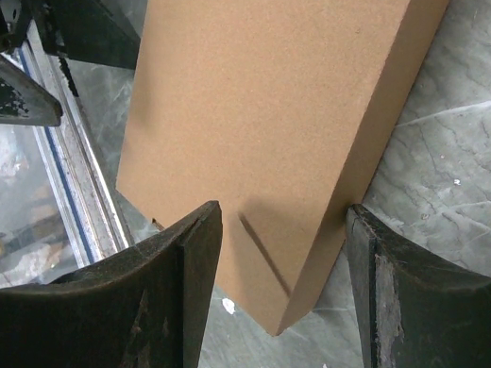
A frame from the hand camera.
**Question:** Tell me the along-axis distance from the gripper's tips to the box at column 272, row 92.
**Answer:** 0.028 m.

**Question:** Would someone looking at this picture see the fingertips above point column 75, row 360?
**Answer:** Yes.

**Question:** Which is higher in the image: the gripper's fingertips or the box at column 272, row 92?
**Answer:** The box at column 272, row 92.

